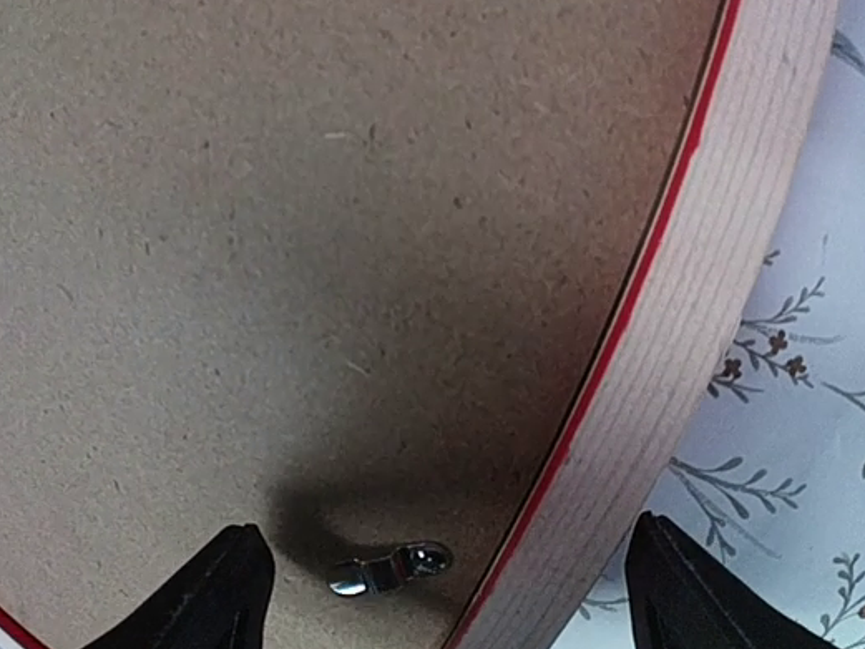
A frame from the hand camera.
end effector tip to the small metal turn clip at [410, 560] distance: 9 mm
